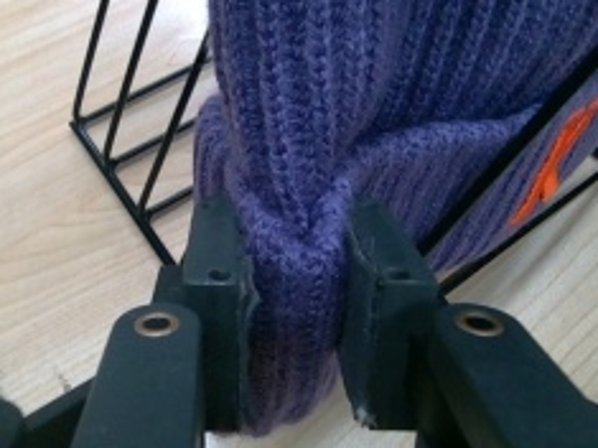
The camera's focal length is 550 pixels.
<question>The spot at (x=286, y=329) — depth? Measure in millimetres. Roughly is fine. Leave out the unit.</question>
<answer>88</answer>
<question>Find the distance between the spot at (x=316, y=126) and the spot at (x=97, y=342). Measure in millimetres. Roughly is fine. Leave out the unit.</question>
<answer>152</answer>
<question>Which is nearer to us in this shot, the spot at (x=329, y=19) or the spot at (x=517, y=24)?</question>
<answer>spot at (x=329, y=19)</answer>
<question>Is the spot at (x=479, y=49) more remote from the camera than the spot at (x=316, y=126)? (yes/no)</question>
<answer>yes</answer>
<question>At what distance from the camera does the spot at (x=319, y=309) appear? Measure in millimetres. Roughly is fine. Leave out the unit.</question>
<answer>87</answer>
